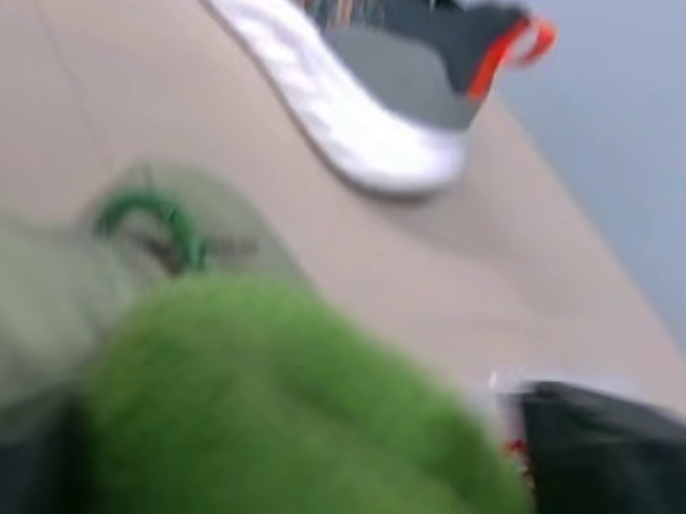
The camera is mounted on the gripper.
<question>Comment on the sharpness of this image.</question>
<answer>The image is quite blurry, especially in the foreground.</answer>
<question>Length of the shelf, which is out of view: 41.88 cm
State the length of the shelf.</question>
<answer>41.88 cm</answer>
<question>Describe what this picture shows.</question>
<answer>A blurry, tilted close-up shows a fuzzy bright green object in front of a pale green item with a darker green ring, with a grey and white shoe with an orange-red heel loop on a beige surface behind.</answer>
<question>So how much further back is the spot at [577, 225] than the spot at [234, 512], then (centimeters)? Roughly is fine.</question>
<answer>57 cm.</answer>
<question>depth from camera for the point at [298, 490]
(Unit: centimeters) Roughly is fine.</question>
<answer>8 cm.</answer>
